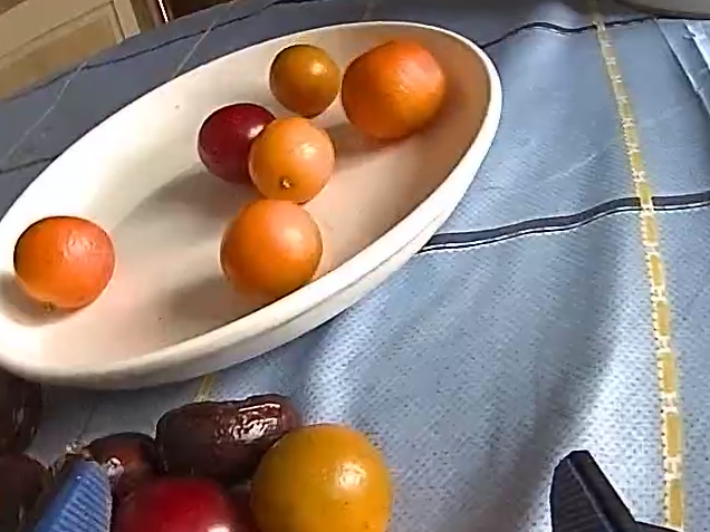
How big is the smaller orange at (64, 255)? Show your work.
Physical size ≈ 3.9 cm
Opposite edges: (64, 216), (64, 309)
Apparent size = 309 − 216 = 93 px
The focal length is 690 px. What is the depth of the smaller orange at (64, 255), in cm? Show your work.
Distance = focal length × physical size / apparent size = 690 × 3.9 / 93 = 28.9 cm
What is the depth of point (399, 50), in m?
0.280
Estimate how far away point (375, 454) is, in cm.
16.9
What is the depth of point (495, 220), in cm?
25.4
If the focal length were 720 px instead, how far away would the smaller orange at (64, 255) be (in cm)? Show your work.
Distance = focal length × physical size / apparent size = 720 × 3.9 / 93 = 30.2 cm
